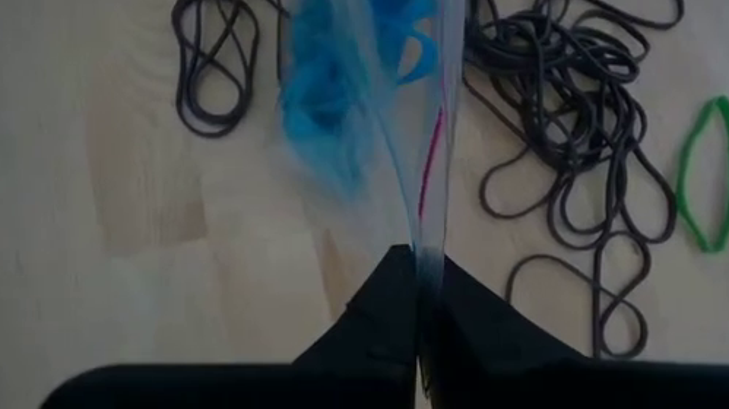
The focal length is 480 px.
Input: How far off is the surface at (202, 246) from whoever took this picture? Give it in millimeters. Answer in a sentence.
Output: Along the camera's viewing axis, the surface at (202, 246) is 201 mm out.
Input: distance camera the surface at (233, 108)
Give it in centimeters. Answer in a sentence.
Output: The range from the camera to the surface at (233, 108) is 21.1 cm.
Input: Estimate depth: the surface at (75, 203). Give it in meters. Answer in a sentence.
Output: The camera sees the surface at (75, 203) at a depth of 0.198 m.
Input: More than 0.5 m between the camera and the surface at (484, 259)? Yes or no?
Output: no
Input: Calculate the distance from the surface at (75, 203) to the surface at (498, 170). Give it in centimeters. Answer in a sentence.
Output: Measured point to point, the surface at (75, 203) and the surface at (498, 170) are 18.5 cm apart.
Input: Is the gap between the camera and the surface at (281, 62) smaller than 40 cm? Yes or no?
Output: yes
